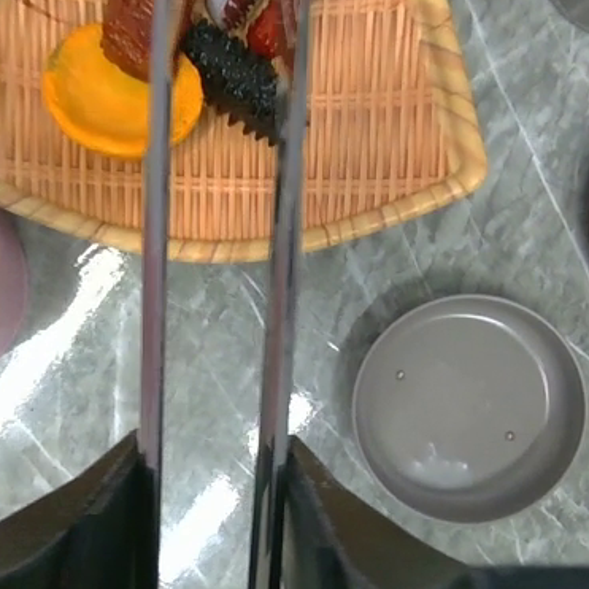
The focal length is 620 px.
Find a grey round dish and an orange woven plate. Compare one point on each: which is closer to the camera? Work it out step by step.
Grey round dish: pixel (470, 389), depth ≈ 31.8 cm
Orange woven plate: pixel (392, 143), depth ≈ 27.6 cm
Compare the depths: 27.6 < 31.8
Answer: orange woven plate
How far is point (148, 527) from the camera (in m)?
0.130
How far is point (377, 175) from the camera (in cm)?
27.8
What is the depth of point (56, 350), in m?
0.305
